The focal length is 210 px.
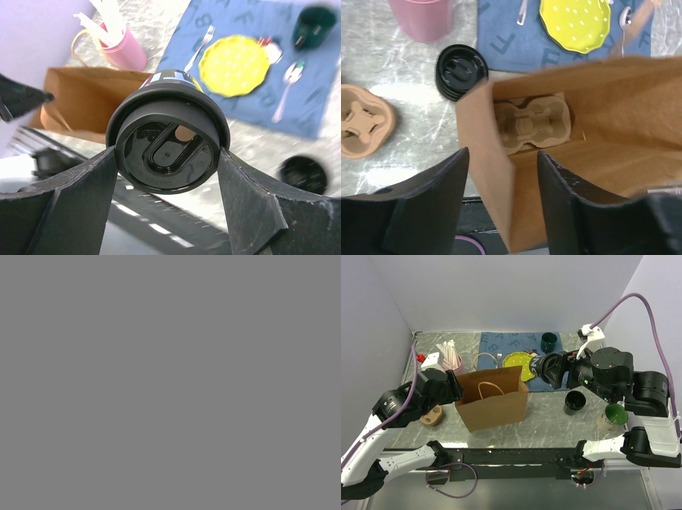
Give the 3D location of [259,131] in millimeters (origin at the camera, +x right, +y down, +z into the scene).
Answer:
(230, 15, 566)

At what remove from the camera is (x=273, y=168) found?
0.533 meters

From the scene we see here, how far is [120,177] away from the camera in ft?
2.070

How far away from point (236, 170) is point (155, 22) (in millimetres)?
774

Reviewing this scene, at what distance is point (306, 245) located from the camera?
5.3 centimetres

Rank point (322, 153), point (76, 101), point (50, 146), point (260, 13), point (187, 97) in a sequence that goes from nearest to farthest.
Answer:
point (187, 97) < point (76, 101) < point (322, 153) < point (260, 13) < point (50, 146)

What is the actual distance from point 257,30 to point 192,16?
0.734 ft

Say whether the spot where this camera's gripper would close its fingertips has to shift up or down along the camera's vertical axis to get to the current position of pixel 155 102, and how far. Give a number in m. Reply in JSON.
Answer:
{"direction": "up", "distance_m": 0.033}

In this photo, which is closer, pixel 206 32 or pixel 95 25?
pixel 95 25

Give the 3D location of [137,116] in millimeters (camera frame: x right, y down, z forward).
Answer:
(-23, -6, 127)

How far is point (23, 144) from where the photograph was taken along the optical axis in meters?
0.763

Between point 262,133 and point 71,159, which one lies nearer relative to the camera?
point 262,133

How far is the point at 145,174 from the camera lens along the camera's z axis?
151mm

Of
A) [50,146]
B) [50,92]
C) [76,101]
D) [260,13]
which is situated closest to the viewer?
[50,92]

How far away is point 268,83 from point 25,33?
0.792m

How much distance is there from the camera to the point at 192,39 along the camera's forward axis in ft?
2.265

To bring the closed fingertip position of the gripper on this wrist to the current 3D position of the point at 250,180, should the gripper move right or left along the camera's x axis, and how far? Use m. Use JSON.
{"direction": "right", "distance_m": 0.037}

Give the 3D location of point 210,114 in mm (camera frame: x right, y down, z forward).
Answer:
(24, -8, 139)

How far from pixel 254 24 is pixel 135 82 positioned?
1.538ft

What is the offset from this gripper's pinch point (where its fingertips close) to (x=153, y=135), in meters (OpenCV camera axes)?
(-0.009, -0.012, -0.011)

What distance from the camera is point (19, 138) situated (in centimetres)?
77.3

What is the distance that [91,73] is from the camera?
401 millimetres

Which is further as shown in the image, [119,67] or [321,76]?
[119,67]

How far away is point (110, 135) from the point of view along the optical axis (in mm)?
145

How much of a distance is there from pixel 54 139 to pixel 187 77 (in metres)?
0.714

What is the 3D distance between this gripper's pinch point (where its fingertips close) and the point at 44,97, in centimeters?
31.3

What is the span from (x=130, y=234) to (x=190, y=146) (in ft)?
1.760
